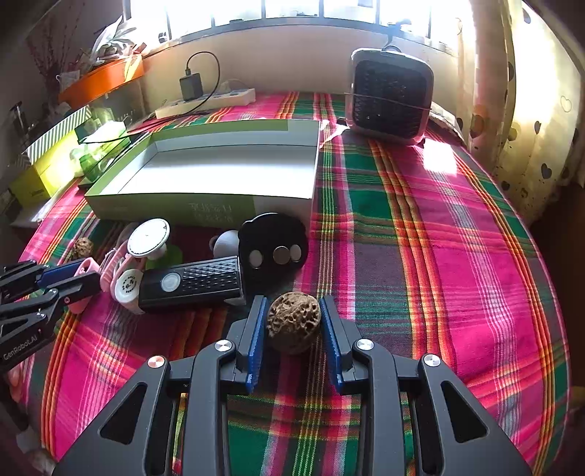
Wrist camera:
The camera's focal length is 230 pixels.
Between the spot at pixel (x=305, y=380) and the spot at pixel (x=202, y=183), the nearer to the camera turns out to be the spot at pixel (x=305, y=380).
The image puts the spot at pixel (x=419, y=301) at a depth of 12.8 cm.
The distance of the spot at pixel (x=276, y=114) from the spot at pixel (x=304, y=52) is about 25.0 cm.
Out of the spot at pixel (x=329, y=206) and the spot at pixel (x=277, y=85), the one further from the camera is the spot at pixel (x=277, y=85).
The actual distance between the spot at pixel (x=202, y=183) and the spot at pixel (x=419, y=301) is close to 22.0 cm.
The distance separating the spot at pixel (x=329, y=206) and the spot at pixel (x=277, y=85) is roughly 48.5 cm.
From where the picture was taken, the spot at pixel (x=276, y=114) is about 35.3 cm away.
